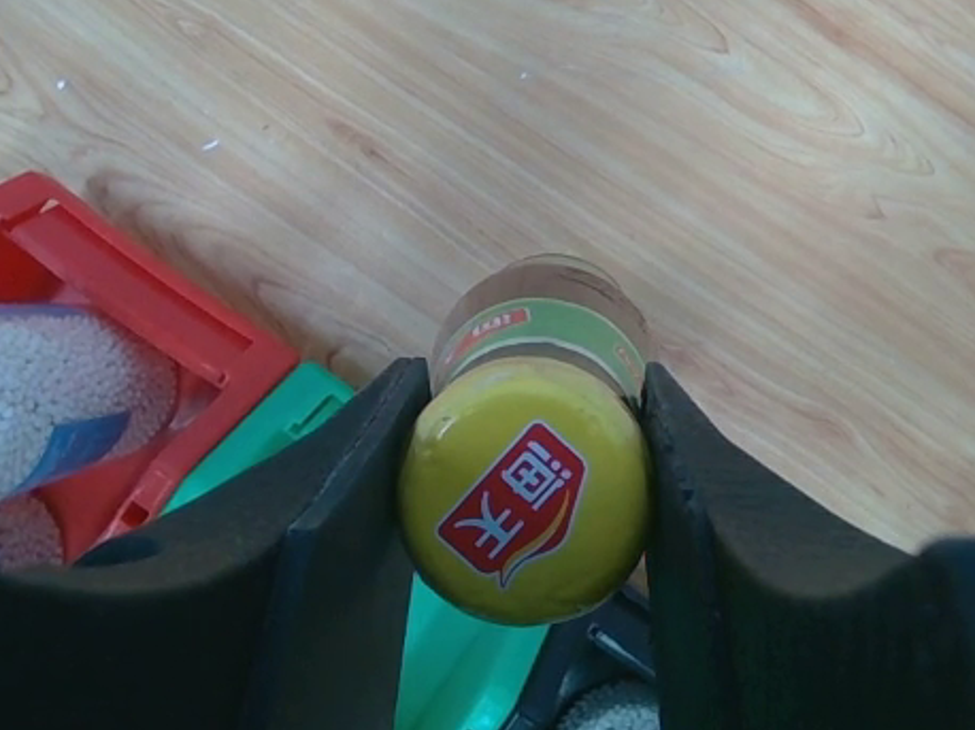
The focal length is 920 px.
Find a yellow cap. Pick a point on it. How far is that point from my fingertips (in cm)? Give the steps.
Where the fingertips would meet: pixel (530, 376), depth ≈ 14.9 cm
Yellow cap: pixel (526, 458), depth ≈ 11.1 cm
Ahead = object depth - fingertip depth = 11.1 - 14.9 = -3.8 cm
Right of the fingertips ≈ 0.1 cm
Down from the fingertips ≈ 0.5 cm
Distance = √(ahead² + right² + down²) = √((-3.8)² + 0.1² + 0.5²) = 3.8 cm
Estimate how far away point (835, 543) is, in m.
0.074
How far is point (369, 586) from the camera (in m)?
0.101
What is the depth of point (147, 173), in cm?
35.7
